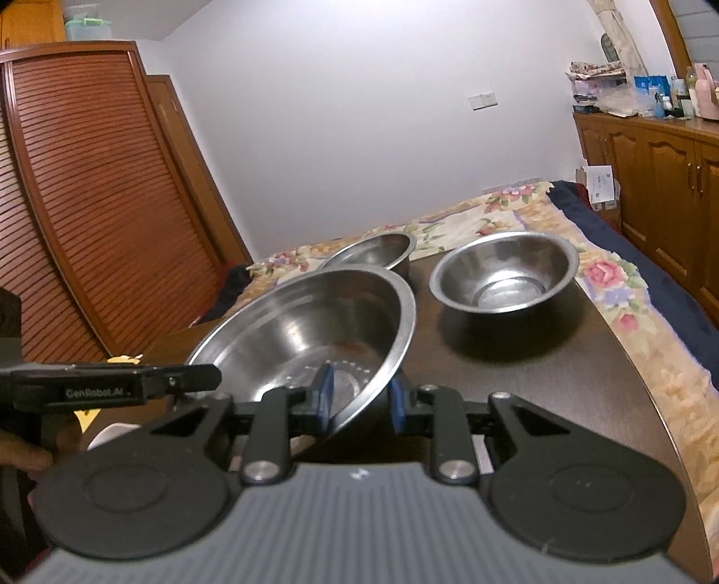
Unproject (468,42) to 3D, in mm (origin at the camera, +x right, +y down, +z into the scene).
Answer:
(634, -1492, 1464)

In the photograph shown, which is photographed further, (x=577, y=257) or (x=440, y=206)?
(x=440, y=206)

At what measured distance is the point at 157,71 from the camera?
66.51 inches

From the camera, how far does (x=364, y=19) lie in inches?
58.66

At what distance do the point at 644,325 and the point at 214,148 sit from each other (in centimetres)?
252.1

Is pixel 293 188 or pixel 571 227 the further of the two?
pixel 293 188

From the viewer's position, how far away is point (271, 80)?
1766 millimetres

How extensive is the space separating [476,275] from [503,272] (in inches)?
1.10

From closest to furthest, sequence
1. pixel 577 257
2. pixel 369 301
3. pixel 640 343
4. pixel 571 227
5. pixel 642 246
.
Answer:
pixel 369 301 → pixel 577 257 → pixel 640 343 → pixel 571 227 → pixel 642 246

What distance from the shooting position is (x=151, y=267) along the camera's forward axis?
104.2cm

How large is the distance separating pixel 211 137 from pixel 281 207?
766mm

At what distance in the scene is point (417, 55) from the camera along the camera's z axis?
1.569 meters

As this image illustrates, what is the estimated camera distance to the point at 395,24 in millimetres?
1485

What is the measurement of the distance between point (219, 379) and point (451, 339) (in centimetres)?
17.6

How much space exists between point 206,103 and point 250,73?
410 mm

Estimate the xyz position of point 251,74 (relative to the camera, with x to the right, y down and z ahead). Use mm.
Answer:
(-726, -1459, 1755)

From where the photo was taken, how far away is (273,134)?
1958 mm

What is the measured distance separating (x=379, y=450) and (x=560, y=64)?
226.3cm

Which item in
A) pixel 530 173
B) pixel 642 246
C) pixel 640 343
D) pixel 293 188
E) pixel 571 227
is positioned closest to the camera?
pixel 640 343

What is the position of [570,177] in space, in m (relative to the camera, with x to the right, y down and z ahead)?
(1.347, -0.756, 1.733)

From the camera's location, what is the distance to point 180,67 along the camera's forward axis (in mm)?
1758

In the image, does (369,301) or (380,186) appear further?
(380,186)

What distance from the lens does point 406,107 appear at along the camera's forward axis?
1752 millimetres
